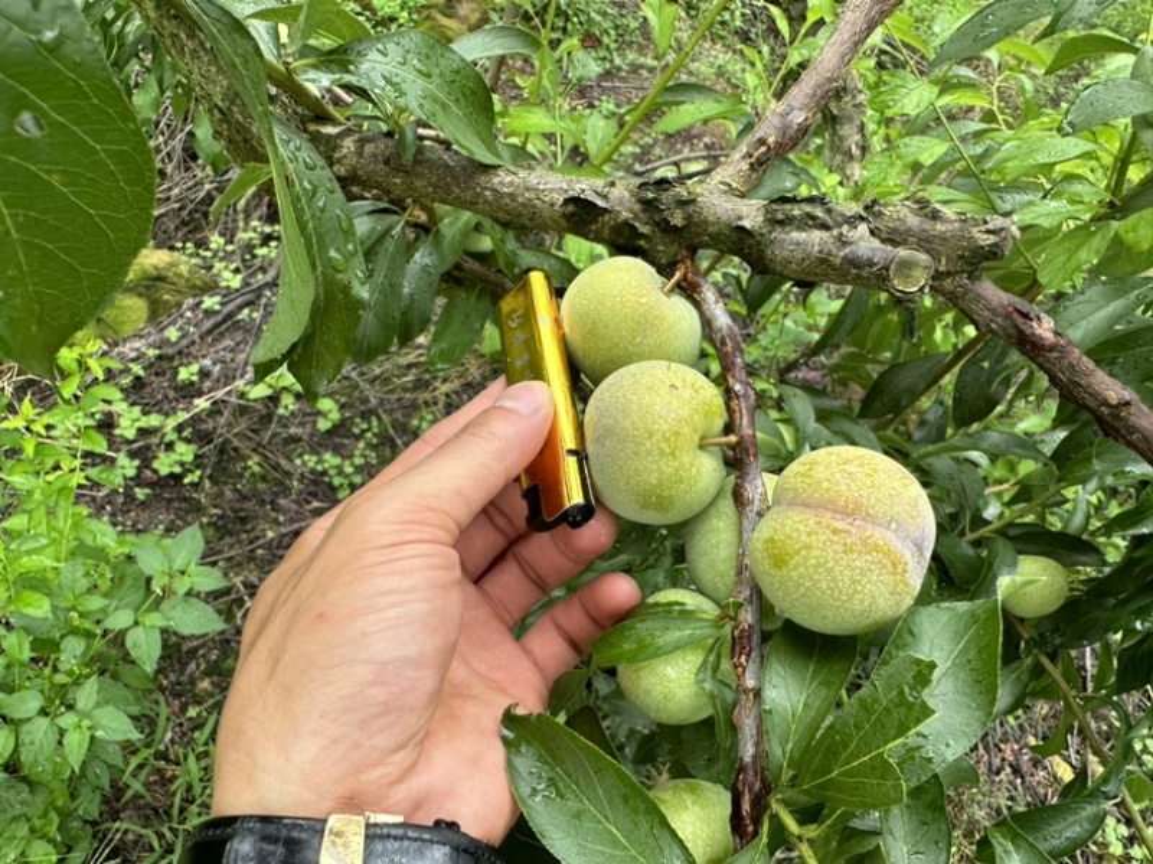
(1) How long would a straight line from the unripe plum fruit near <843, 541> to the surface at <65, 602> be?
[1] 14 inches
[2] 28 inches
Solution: [1]
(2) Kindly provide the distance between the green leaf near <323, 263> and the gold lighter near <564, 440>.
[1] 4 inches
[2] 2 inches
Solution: [1]
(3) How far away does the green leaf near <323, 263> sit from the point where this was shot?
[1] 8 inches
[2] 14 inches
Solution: [2]
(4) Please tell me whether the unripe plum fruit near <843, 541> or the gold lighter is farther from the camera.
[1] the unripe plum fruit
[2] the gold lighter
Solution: [2]
